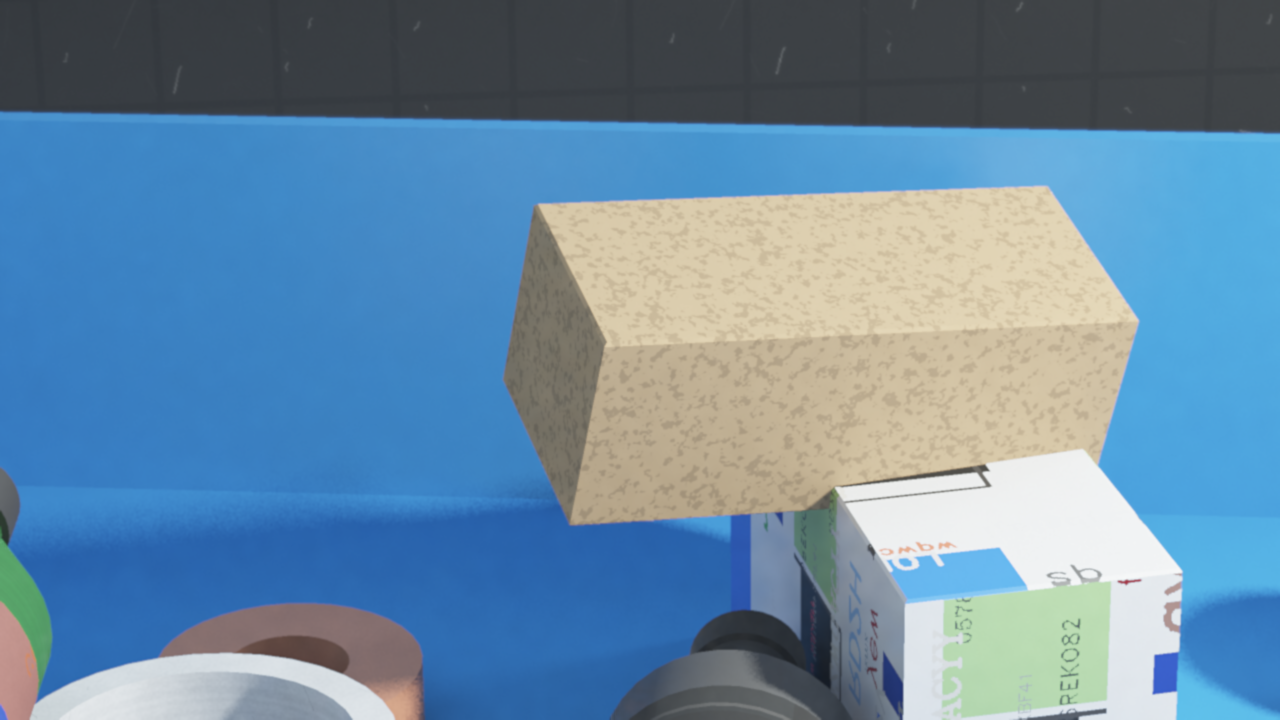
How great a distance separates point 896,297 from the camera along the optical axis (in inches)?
37.94

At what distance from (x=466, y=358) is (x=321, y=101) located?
40.5 centimetres

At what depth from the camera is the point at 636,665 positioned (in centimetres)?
108.6

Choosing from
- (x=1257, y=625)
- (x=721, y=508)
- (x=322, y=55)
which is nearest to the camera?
(x=721, y=508)

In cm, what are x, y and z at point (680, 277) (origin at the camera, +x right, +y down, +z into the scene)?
(1.0, -2.0, 95.5)

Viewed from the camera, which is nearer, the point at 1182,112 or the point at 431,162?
the point at 431,162

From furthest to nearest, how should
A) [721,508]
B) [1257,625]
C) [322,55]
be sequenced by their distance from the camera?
[322,55] → [1257,625] → [721,508]

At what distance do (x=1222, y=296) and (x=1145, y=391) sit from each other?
1.45 inches

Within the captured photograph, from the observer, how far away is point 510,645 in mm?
1098

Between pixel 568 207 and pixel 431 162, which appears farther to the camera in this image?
pixel 431 162

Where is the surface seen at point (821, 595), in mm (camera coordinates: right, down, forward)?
(46, 59, 997)

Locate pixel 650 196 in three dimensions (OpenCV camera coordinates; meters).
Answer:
(0.003, -0.047, 1.144)

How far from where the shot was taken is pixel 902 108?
1.570 meters

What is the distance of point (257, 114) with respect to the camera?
155.5cm

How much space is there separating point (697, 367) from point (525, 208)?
8.62 inches

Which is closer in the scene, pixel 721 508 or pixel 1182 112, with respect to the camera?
pixel 721 508

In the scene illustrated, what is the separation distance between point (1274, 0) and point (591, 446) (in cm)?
68.9

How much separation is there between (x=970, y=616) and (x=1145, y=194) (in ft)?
0.795

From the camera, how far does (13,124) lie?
45.39 inches

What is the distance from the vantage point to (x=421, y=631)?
1106 millimetres

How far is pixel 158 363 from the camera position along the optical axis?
1.179m

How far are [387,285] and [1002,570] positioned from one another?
288 millimetres

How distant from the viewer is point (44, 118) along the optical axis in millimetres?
1153
